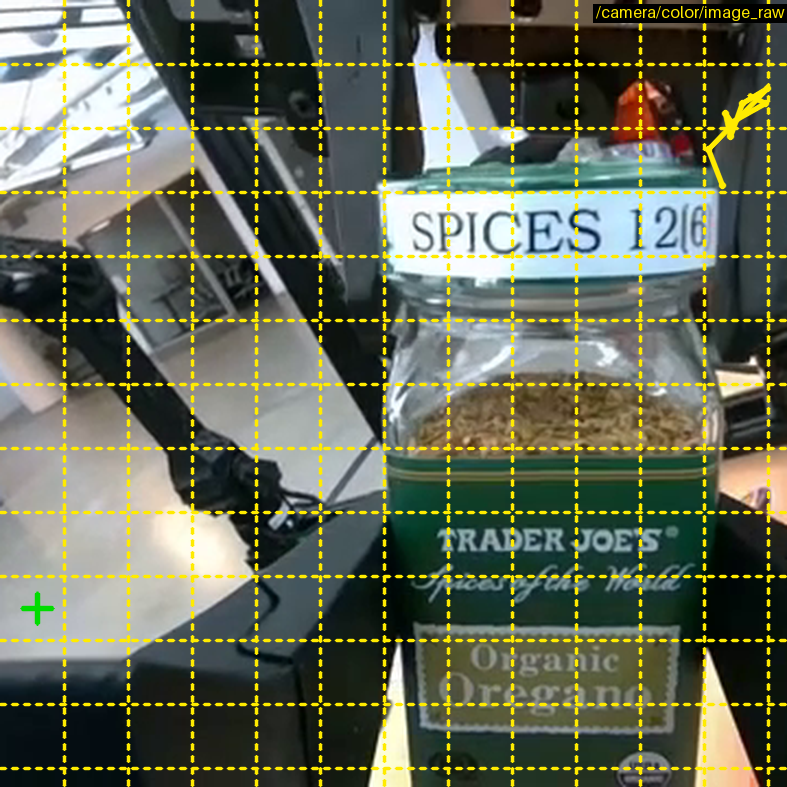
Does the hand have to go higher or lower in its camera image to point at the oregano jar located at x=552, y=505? up
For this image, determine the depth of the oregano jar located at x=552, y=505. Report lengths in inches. 3.3 inches
